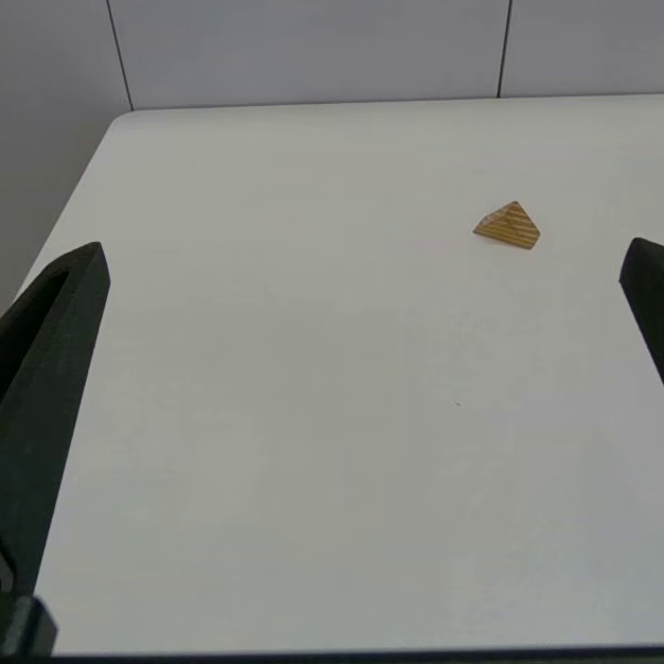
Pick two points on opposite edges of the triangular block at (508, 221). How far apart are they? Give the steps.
Actual span ≈ 4.2 cm
Edge pixels: (487, 215), (538, 230)
Apparent span = √((538 - 487)² + (230 - 215)²) = 53 px
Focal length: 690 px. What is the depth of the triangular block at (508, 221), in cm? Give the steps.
Distance from the camera = focal length · actual span / apparent span = 690 · 4.2 / 53 = 54.7 cm
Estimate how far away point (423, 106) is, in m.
0.72
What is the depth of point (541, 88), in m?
0.72
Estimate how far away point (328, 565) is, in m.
0.34
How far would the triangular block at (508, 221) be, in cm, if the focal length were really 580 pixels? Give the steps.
Distance from the camera = focal length · actual span / apparent span = 580 · 4.2 / 53 = 46.0 cm
